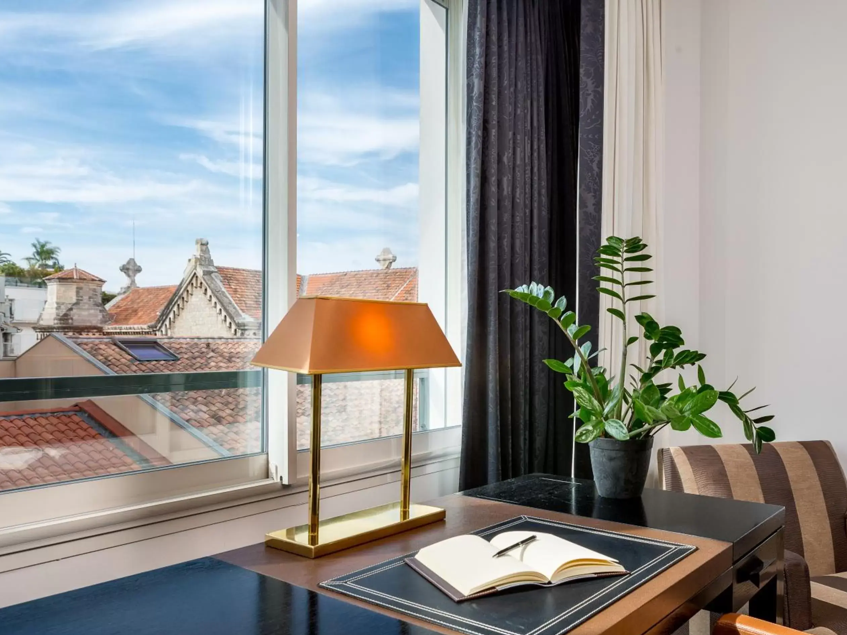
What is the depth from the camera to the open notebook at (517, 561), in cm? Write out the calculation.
Opposite edges: (407, 558), (626, 572)
Physical size across the view ≈ 34.1 cm
Size in pixels = √((626 - 407)² + (572 - 558)²) = 219 px
Focal length ≈ 700 px
Depth = focal length · physical size / size in pixels = 700 · 34.1 / 219 = 109.0 cm
